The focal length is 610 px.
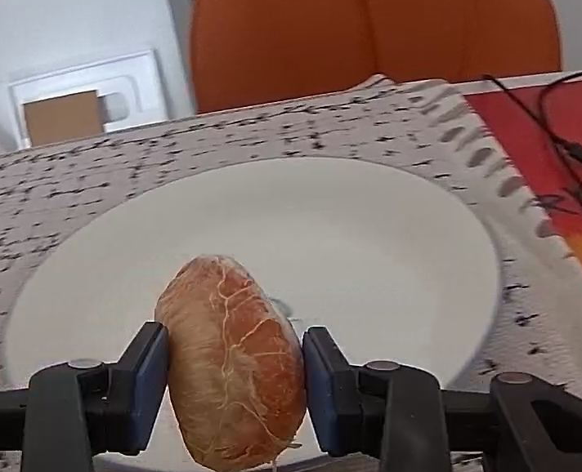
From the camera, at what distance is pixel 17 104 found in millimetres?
1672

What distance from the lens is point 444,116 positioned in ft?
1.404

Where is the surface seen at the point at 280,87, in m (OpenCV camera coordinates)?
(-0.011, -0.179, 0.726)

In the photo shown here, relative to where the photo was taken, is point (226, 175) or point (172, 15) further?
point (172, 15)

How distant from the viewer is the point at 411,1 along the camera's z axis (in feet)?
2.476

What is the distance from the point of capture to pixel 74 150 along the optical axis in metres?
0.506

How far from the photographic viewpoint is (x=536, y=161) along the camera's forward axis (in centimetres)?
37.5

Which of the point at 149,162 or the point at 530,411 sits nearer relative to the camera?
the point at 530,411

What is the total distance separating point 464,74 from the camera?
76.7cm

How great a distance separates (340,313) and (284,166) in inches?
3.80

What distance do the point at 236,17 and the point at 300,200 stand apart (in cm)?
45.1

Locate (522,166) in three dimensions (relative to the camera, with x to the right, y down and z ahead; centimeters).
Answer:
(15.0, -4.2, 37.3)

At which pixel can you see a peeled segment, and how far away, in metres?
[232, 361], 0.121 metres

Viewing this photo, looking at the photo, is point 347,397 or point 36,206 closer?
point 347,397

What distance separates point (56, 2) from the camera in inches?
61.71

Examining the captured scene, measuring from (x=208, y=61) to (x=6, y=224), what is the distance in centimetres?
36.0

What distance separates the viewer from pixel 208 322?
0.129 metres

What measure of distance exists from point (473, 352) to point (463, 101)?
0.290 meters
